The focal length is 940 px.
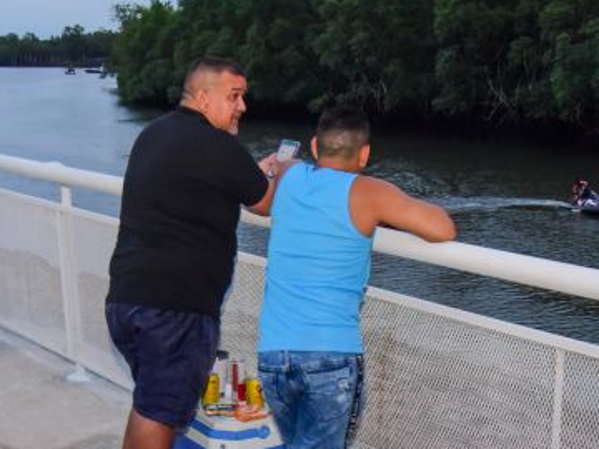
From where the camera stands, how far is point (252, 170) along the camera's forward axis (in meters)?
2.96

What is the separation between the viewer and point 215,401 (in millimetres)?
3411

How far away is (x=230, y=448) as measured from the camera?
3.29 meters

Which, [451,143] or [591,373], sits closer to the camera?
[591,373]

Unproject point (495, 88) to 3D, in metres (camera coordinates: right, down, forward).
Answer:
(13.15, -9.12, 63.23)

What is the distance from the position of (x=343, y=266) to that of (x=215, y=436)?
0.94m

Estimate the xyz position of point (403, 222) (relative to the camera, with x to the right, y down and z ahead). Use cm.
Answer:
(30, -1, 267)

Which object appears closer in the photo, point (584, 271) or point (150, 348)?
point (584, 271)

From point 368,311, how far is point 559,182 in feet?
145

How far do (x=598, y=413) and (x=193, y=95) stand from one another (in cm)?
156

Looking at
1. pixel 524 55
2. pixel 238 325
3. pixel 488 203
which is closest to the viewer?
pixel 238 325

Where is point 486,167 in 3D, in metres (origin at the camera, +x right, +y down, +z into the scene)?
(10.25, -3.14, 51.50)

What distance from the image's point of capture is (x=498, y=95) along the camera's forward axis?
205 ft

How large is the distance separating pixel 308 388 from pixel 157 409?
0.66 metres

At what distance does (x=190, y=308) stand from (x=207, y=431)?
0.51 meters

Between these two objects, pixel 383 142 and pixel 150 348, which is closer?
pixel 150 348

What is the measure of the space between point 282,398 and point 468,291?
2496 cm

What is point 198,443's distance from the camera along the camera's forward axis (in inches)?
132

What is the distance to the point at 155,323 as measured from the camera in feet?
10.1

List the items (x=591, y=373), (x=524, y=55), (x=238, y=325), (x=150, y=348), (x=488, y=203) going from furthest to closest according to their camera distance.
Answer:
(x=524, y=55)
(x=488, y=203)
(x=238, y=325)
(x=150, y=348)
(x=591, y=373)

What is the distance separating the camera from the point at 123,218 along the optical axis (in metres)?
3.14

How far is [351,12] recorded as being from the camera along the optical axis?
71701 millimetres

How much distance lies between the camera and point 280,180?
288 centimetres
